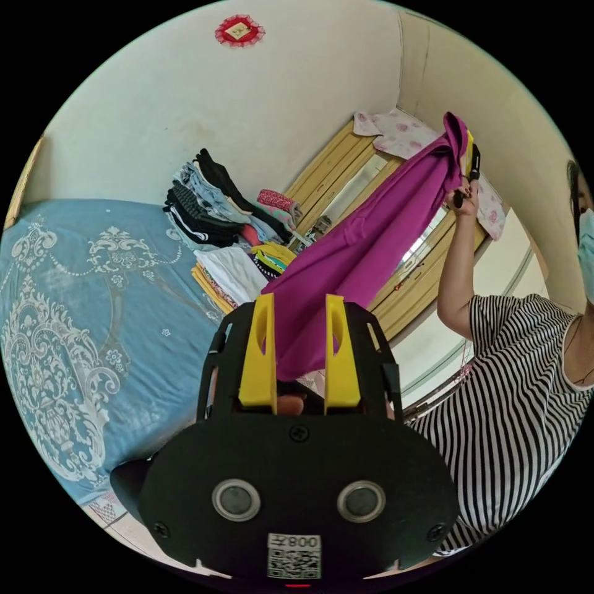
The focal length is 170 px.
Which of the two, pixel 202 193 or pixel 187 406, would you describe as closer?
pixel 187 406

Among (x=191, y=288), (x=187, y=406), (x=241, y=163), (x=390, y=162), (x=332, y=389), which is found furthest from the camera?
(x=390, y=162)

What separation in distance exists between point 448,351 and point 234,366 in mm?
2519

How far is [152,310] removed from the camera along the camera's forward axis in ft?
1.45

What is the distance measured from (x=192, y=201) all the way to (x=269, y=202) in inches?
31.33

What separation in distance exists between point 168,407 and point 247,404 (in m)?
0.42

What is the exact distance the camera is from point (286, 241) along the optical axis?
61.31 inches

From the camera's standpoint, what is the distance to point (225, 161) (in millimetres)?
968

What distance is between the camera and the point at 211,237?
853 millimetres

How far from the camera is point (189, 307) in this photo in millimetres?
571

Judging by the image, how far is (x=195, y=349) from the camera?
46.2 centimetres

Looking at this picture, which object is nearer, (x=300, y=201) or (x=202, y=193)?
(x=202, y=193)

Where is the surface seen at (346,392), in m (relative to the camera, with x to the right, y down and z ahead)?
(0.020, 0.037, 0.064)

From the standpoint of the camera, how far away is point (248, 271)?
88.6cm

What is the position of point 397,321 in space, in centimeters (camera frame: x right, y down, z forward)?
(118.1, 22.1, 189.2)

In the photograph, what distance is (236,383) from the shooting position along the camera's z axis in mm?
67

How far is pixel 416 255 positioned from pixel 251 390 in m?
2.11

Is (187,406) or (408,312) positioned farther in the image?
(408,312)

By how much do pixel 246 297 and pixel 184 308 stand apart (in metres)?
0.26

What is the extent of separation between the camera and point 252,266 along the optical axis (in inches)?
37.48

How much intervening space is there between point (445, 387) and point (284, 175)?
2.44m

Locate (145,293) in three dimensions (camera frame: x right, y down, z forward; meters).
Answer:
(-0.532, -0.032, 0.461)

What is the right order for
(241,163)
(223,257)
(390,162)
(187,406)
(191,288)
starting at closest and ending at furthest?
(187,406) → (191,288) → (223,257) → (241,163) → (390,162)
